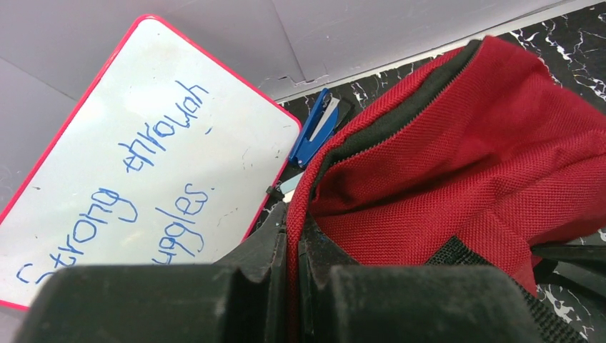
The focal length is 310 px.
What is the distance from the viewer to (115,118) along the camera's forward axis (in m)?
0.41

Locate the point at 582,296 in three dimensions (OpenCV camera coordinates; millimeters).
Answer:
(351, 150, 376)

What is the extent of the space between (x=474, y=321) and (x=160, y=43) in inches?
19.32

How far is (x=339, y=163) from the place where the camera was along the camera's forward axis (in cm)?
11.9

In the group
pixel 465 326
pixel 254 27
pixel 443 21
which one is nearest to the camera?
pixel 465 326

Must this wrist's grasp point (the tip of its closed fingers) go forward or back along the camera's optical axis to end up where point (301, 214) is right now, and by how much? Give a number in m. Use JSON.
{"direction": "back", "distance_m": 0.042}

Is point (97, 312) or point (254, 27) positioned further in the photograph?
point (254, 27)

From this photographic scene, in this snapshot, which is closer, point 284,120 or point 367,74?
point 284,120

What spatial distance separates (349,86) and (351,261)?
539 mm

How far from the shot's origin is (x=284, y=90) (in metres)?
0.61

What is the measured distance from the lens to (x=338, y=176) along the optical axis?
124mm

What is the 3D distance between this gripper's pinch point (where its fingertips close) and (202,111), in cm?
36.1

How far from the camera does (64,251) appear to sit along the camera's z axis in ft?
1.30

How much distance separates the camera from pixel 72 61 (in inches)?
19.19

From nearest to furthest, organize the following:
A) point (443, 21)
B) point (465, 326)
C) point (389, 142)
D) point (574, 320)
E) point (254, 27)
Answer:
point (465, 326), point (389, 142), point (574, 320), point (254, 27), point (443, 21)

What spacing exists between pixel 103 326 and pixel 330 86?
23.73 inches

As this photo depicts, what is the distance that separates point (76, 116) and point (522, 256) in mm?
468

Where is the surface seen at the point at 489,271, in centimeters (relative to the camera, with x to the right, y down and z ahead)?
(2.0, 1.0, 3.3)

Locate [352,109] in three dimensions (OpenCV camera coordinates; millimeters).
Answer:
(98, -115, 549)

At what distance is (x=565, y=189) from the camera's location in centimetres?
12.4

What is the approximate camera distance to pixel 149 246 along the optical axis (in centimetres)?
44.4

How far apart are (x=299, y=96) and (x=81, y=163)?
14.95 inches

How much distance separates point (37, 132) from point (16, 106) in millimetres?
45

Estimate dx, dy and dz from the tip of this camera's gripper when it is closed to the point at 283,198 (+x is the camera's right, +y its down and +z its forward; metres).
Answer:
(-0.021, 0.022, 0.366)

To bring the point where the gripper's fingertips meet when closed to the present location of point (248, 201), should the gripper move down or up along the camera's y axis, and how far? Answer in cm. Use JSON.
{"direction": "down", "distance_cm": 2.6}

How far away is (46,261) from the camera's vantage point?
1.271ft

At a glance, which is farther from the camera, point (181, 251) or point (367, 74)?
point (367, 74)
